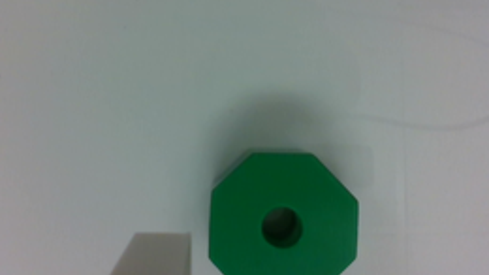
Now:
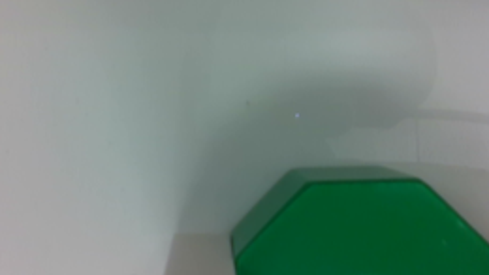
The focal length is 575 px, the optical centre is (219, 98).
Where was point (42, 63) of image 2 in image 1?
[108, 89]
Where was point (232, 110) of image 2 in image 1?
[218, 116]
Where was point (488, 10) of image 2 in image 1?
[365, 60]
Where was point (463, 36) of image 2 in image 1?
[351, 75]
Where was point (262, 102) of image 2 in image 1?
[235, 112]
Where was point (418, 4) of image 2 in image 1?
[325, 56]
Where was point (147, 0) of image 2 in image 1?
[169, 53]
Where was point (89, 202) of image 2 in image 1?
[135, 169]
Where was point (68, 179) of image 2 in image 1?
[123, 156]
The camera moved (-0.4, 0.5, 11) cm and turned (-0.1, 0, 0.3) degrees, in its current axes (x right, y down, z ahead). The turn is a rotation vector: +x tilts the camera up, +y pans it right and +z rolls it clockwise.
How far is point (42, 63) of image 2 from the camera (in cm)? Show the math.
In image 1: (108, 89)
Lens distortion: small
Corrected for the turn = (108, 89) rotated by (0.1, 0, -0.3) degrees = (108, 89)
Shift in x = 108 - 42 = 66 px
Pixels from centre = 108 - 219 = -111 px
Depth = (focal length * move right - pixels from centre * move ahead) / shift = (575 * (-0.4) - (-111) * 11) / 66 = (-230 - (-1221)) / 66 = 991 / 66 = 15.0 cm
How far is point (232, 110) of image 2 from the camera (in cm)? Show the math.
In image 1: (218, 116)
Lens distortion: small
Corrected for the turn = (218, 116) rotated by (0.1, 0, -0.3) degrees = (218, 115)
Shift in x = 218 - 232 = -14 px
Pixels from centre = 218 - 219 = -1 px
Depth = (focal length * move right - pixels from centre * move ahead) / shift = (575 * (-0.4) - (-1) * 11) / (-14) = (-230 - (-11)) / (-14) = -219 / (-14) = 15.6 cm
